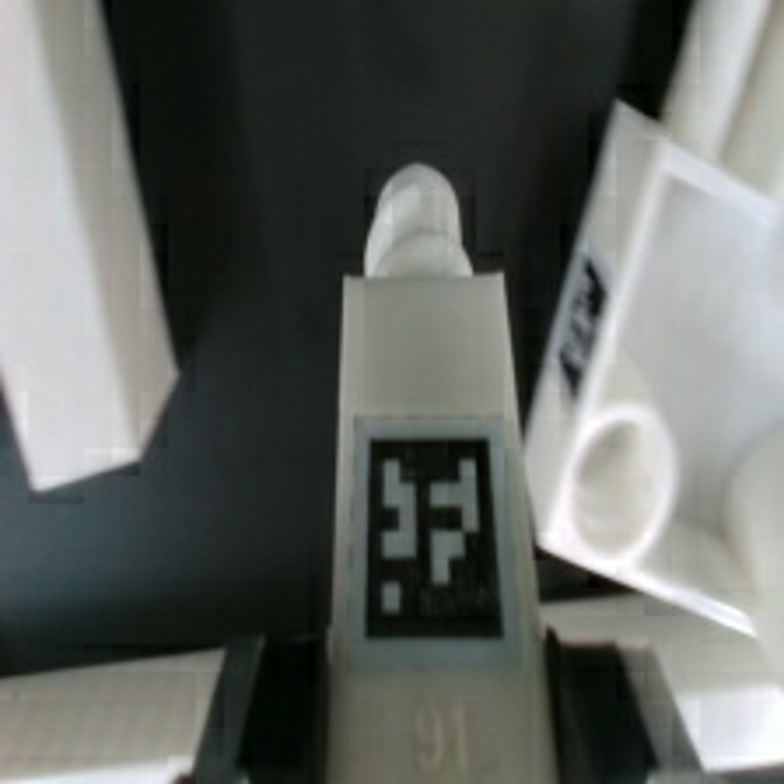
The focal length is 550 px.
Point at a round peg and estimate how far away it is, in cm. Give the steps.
Location: (414, 222)
Opposite edges: (376, 220), (460, 220)
Size in pixels = 460 - 376 = 84 px
Physical size ≈ 1.6 cm
Distance from the camera = focal length × physical size / size in pixels = 550 × 1.6 / 84 = 10.5 cm
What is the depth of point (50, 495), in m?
0.192
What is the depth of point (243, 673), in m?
0.072
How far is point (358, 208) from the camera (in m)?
0.168
